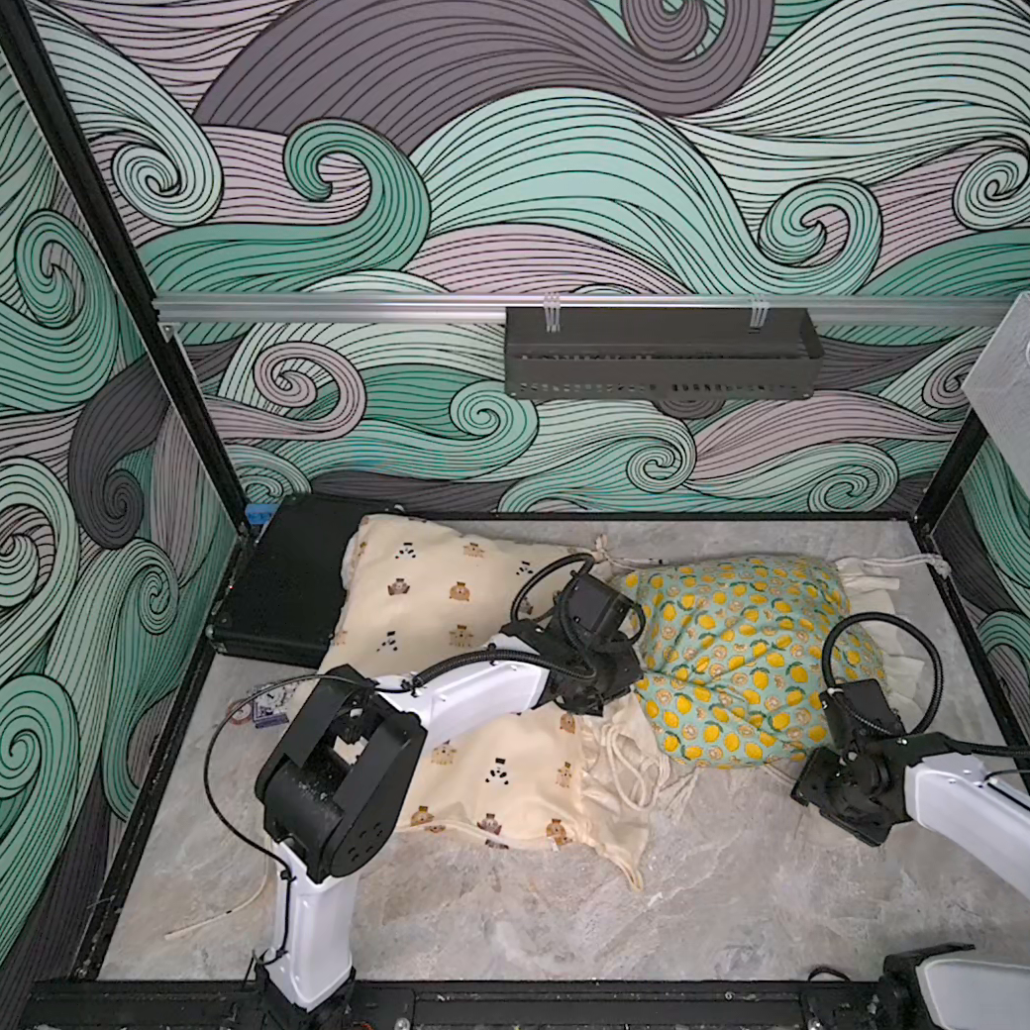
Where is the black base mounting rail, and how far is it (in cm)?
(464, 1026), 76.2 cm
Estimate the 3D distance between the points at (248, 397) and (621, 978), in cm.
95.2
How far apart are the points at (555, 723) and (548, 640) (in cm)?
23.9
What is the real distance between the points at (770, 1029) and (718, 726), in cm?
32.3
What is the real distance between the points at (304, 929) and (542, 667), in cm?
28.5
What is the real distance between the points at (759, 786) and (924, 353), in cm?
66.6
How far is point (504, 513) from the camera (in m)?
1.279
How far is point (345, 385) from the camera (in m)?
1.096
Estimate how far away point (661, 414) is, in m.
1.139
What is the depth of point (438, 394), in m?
1.111
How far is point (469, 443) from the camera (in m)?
1.173
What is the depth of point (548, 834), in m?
0.858
